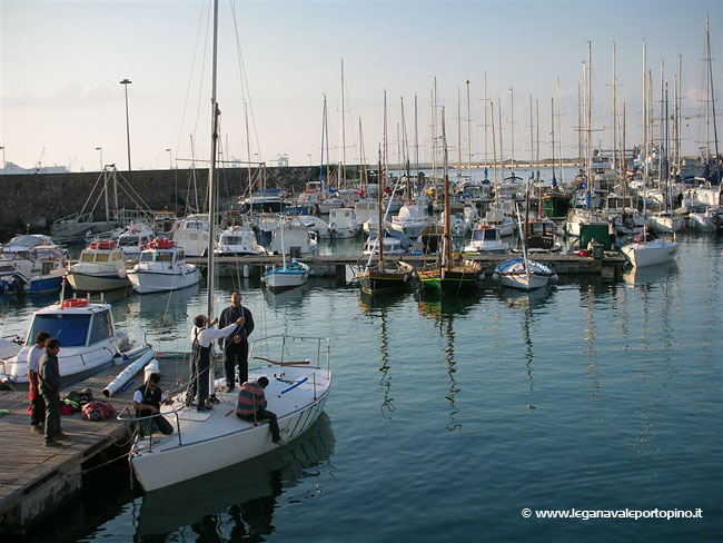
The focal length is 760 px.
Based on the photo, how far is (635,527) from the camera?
529 inches

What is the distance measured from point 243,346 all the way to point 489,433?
620 cm

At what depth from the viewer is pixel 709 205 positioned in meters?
73.8

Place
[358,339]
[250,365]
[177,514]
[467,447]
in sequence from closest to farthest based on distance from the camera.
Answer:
[177,514]
[467,447]
[250,365]
[358,339]

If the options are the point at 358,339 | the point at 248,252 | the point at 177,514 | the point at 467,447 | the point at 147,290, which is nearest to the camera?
the point at 177,514

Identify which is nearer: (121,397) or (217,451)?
(217,451)

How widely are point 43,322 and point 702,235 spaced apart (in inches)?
2221

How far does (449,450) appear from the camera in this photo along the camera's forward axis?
1712cm

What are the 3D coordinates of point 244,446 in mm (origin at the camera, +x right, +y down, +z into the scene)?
(-2387, 3563, 15547)

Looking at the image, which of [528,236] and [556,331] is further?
[528,236]

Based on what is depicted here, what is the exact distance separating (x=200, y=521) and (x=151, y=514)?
100cm

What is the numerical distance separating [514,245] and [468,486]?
4325 centimetres

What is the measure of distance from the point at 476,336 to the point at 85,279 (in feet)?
76.5

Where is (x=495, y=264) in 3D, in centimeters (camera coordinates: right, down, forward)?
(769, -41, 4384)

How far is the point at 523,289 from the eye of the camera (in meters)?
39.1

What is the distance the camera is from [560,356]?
2558 cm

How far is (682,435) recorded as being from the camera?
17.8 meters

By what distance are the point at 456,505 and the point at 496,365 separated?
1062cm

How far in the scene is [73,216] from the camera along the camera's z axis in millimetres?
78188

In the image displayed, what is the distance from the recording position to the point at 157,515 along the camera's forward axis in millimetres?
14281

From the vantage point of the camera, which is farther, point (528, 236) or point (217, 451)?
point (528, 236)

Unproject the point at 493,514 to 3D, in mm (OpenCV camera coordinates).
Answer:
(2410, 4444, 13977)

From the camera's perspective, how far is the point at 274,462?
16562 mm
